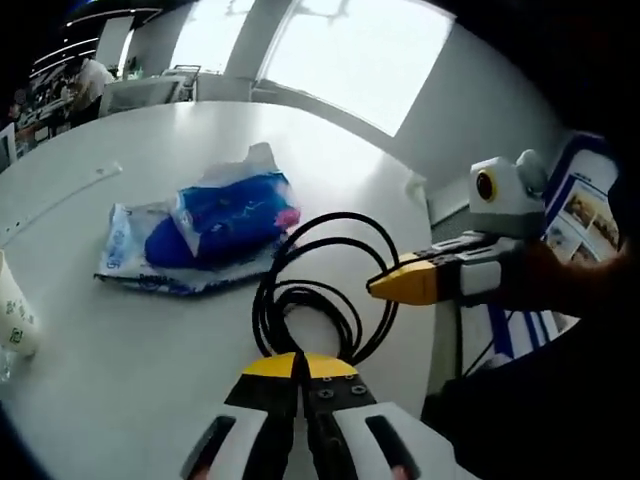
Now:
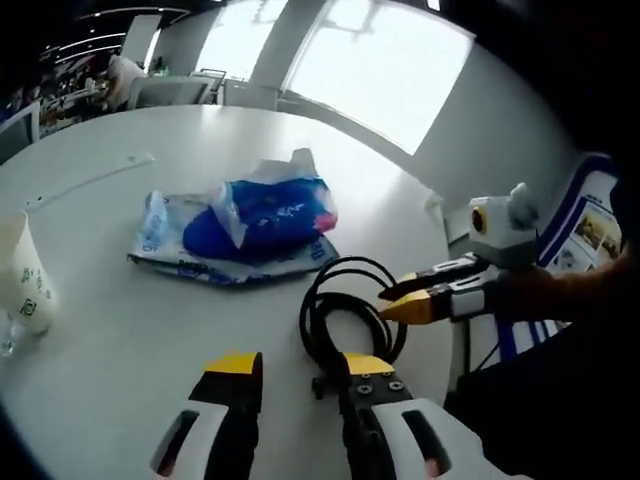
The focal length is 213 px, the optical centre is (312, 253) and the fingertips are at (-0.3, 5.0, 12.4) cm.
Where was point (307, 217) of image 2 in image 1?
[267, 215]
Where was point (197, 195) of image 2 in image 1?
[160, 203]
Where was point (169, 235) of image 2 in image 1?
[132, 249]
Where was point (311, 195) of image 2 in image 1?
[272, 191]
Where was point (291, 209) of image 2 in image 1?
[248, 209]
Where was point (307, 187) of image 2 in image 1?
[267, 183]
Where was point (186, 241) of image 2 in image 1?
[148, 253]
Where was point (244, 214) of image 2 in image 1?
[197, 221]
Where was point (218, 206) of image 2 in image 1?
[175, 214]
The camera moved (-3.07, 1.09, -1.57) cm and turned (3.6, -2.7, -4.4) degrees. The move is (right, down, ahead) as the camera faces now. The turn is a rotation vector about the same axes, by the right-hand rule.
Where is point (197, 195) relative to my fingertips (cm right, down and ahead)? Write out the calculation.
In image 1: (160, 203)
Lens distortion: too large to triangulate
Estimated depth ≈ 25.1 cm
Right of the camera ≈ -15.6 cm
Down from the camera ≈ -7.9 cm
From the fingertips = (right, down, depth) − fingertips = (-15.6, -7.9, 25.1) − (-0.3, 5.0, 12.4) = (-15.3, -12.9, 12.7) cm
Between the fingers? no
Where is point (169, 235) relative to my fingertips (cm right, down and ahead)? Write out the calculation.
In image 1: (132, 249)
Lens distortion: too large to triangulate
Estimated depth ≈ 19.8 cm
Right of the camera ≈ -16.0 cm
Down from the camera ≈ -2.0 cm
From the fingertips = (right, down, depth) − fingertips = (-16.0, -2.0, 19.8) − (-0.3, 5.0, 12.4) = (-15.7, -7.0, 7.4) cm
Between the fingers? no
